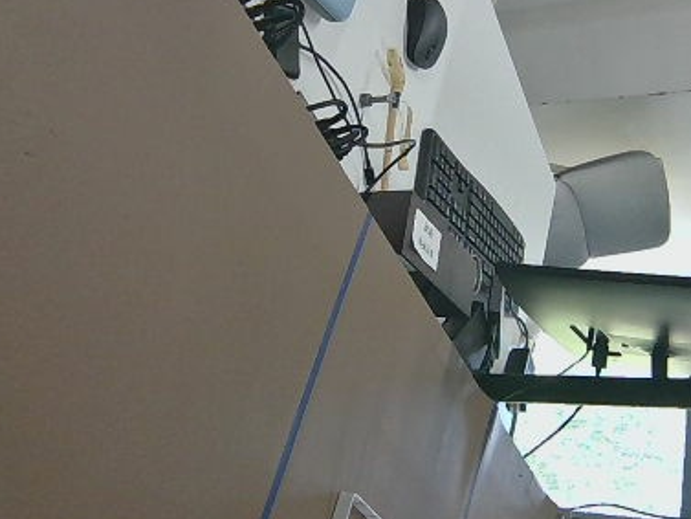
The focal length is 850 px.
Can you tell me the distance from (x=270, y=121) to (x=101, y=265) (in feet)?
0.66

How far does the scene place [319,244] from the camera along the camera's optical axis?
2.369 feet

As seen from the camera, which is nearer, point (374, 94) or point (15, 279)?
point (15, 279)

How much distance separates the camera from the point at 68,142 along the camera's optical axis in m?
0.49

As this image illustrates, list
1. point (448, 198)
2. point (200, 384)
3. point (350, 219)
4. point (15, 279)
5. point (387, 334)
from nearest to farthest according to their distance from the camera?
point (15, 279) → point (200, 384) → point (350, 219) → point (387, 334) → point (448, 198)

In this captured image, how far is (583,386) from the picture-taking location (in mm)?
1176

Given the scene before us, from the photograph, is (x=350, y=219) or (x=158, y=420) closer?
(x=158, y=420)

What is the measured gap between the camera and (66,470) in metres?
0.49

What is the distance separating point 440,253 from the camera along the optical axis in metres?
1.05

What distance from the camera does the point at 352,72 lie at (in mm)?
989

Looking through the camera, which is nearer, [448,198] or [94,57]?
[94,57]

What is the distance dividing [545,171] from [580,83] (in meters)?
0.78

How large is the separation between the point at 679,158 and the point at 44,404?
88.80 inches

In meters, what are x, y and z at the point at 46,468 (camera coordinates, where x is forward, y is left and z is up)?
(0.476, 0.159, -0.111)

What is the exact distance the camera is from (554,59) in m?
2.42

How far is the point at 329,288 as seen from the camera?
28.90 inches

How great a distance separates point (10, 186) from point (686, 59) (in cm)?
214.5

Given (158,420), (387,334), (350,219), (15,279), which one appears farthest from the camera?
(387,334)

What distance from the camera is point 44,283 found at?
472 millimetres

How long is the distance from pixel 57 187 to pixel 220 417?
8.21 inches

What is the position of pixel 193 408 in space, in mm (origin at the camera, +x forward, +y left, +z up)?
(581, 100, -98)

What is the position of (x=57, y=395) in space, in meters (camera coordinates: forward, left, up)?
(0.481, 0.156, -0.073)

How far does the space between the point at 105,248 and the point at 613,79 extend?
2.05 metres
